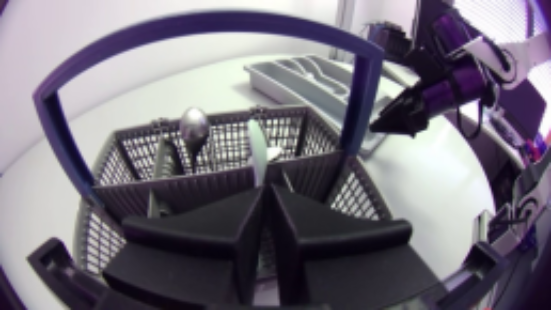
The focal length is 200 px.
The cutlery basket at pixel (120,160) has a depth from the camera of seven inches.
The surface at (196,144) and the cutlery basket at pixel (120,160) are four inches apart.
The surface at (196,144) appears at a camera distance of seven inches.
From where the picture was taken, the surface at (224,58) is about twenty-seven inches away.
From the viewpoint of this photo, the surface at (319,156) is six inches away.
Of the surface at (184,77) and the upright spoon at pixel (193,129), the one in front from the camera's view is the upright spoon at pixel (193,129).
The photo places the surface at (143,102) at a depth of seventeen inches.
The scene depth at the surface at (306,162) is six inches.
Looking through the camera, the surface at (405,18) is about fifty-one inches away.
